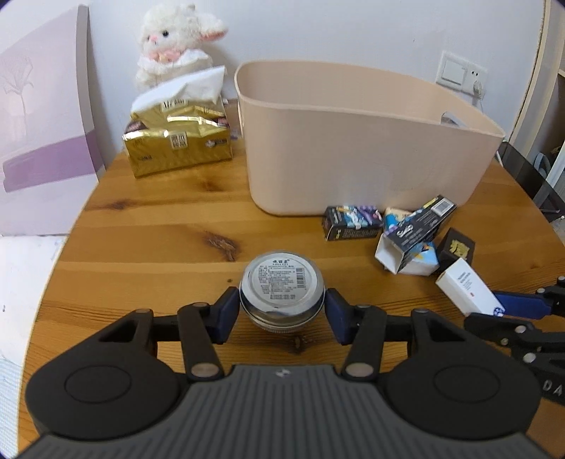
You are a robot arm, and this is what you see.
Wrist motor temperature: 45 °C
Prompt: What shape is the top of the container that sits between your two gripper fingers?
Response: Round, like a disc

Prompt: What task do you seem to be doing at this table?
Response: I seem to be picking up small items from the table, probably to put them in the bin.

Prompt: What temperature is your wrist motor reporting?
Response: My wrist motor is reporting 45 °C.

Prompt: How far is it from the round silver tin located at [281, 288] over to the wooden table located at [159, 240]?
Response: About 0.154 m.

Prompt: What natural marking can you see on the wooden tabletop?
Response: The wood shows visible grain with a few dark knots.

Prompt: Edge to edge, how wide is the dark printed box located at [353, 222]?
Response: Something like 0.031 m.

